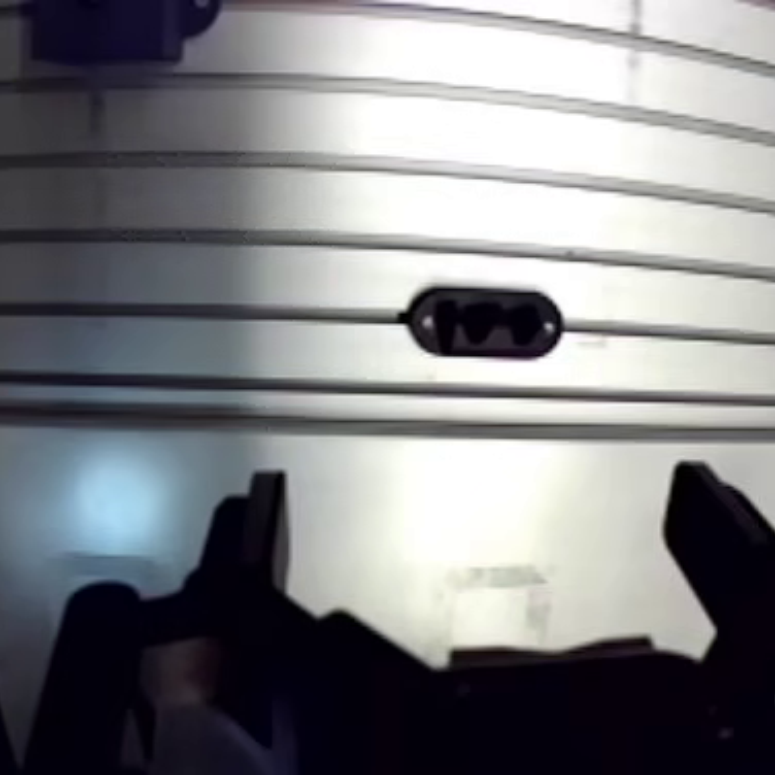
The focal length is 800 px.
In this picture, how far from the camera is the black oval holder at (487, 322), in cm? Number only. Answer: 50.2
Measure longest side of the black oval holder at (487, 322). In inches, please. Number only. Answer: 4.3
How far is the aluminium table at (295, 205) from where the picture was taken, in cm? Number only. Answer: 48.8
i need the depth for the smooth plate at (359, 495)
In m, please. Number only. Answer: 0.556
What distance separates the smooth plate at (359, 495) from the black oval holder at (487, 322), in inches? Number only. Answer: 6.0
